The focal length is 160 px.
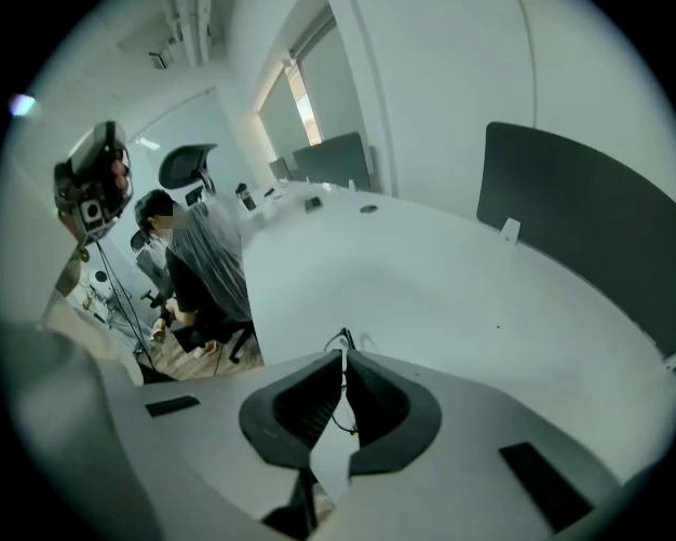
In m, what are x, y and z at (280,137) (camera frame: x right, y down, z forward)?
(-0.670, -1.515, 1.495)

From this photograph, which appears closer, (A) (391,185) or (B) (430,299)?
(B) (430,299)

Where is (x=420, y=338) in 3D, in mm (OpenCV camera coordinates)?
(127, 106, 223)

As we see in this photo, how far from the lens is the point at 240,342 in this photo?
1101 mm

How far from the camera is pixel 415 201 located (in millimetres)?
585

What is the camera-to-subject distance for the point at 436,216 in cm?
41.5

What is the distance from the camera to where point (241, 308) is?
754 millimetres

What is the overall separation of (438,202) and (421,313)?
45.7 centimetres

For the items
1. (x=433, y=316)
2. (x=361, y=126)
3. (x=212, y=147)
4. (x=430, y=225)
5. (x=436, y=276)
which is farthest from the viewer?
(x=361, y=126)

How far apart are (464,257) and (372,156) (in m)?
0.56

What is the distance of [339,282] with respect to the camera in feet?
1.17

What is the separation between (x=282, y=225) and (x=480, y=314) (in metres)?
0.74

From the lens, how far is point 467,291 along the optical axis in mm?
244

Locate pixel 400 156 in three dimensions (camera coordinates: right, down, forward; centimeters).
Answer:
(23.1, -43.1, 51.1)

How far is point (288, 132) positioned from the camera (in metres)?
1.30

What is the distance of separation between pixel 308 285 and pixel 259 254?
30.6 cm

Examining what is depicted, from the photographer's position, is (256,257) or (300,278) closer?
(300,278)

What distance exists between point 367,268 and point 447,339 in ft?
0.70

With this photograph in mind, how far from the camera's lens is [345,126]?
2.641ft

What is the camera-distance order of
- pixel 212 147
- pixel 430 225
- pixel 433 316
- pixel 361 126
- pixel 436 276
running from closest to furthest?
1. pixel 433 316
2. pixel 436 276
3. pixel 430 225
4. pixel 212 147
5. pixel 361 126

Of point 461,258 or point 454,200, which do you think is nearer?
point 461,258

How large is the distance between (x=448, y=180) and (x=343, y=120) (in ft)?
2.59

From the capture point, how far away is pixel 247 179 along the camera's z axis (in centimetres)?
190.4
